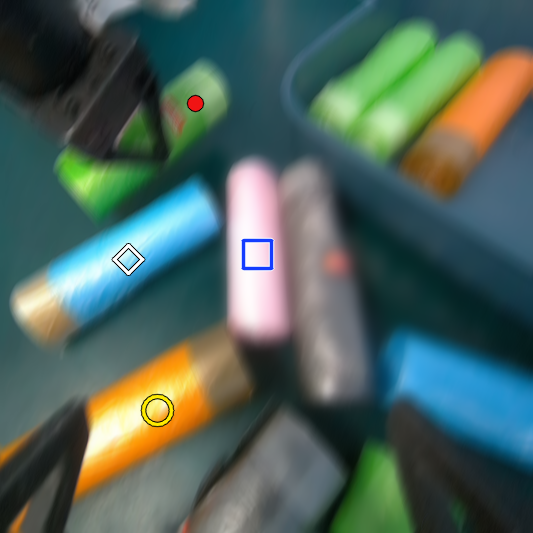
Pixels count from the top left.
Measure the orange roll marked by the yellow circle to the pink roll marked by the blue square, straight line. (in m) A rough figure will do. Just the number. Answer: 0.11
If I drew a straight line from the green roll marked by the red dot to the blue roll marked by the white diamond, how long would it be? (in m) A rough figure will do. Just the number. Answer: 0.13
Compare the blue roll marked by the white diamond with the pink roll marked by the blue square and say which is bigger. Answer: blue roll
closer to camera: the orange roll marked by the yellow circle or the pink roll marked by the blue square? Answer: orange roll
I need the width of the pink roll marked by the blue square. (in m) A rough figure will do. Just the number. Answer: 0.04
